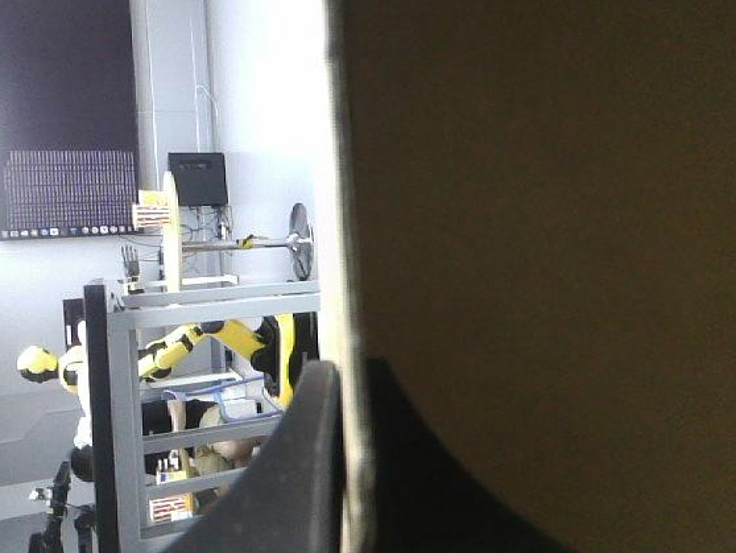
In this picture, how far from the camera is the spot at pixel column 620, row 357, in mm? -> Roughly 136 mm.
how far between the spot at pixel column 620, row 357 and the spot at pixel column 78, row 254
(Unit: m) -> Roughly 4.551 m.
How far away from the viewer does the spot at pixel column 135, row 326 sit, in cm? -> Roughly 154.7 cm.
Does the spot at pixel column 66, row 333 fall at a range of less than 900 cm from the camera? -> Yes.
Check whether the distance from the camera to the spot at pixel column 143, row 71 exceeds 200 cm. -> Yes.
